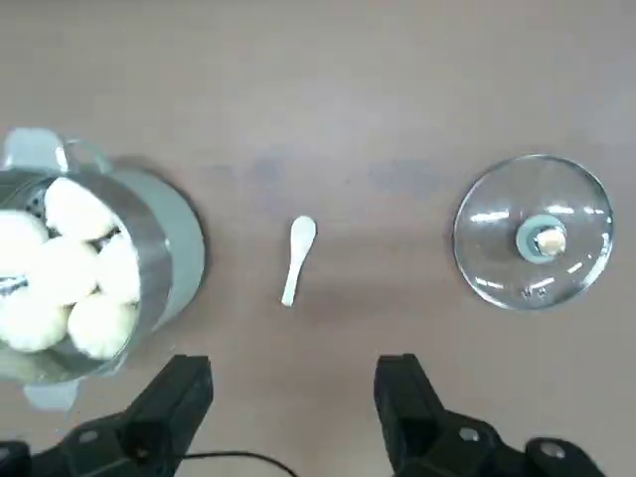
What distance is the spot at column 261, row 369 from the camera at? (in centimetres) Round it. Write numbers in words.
sixty-three centimetres

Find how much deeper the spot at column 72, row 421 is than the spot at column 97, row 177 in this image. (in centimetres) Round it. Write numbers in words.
twenty-three centimetres

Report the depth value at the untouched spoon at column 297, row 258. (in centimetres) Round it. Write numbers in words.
fifty-nine centimetres

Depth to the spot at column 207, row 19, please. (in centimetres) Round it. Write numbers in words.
fifty-five centimetres

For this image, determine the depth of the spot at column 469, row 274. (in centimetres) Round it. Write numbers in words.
fifty-nine centimetres

